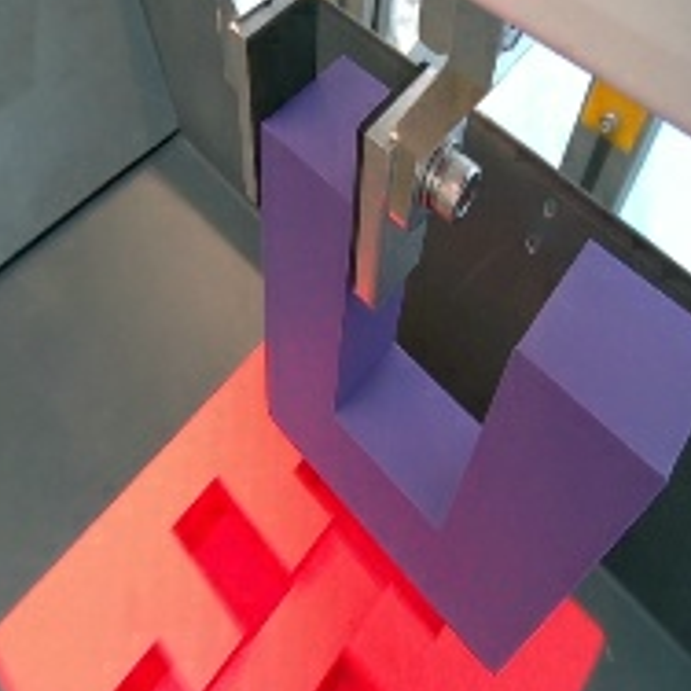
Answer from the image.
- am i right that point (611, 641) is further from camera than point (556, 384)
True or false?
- True.
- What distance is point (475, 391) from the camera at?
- 40.5 centimeters.
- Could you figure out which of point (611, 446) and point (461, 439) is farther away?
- I think point (461, 439).
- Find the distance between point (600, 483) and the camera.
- It's roughly 11.5 centimeters from the lens.
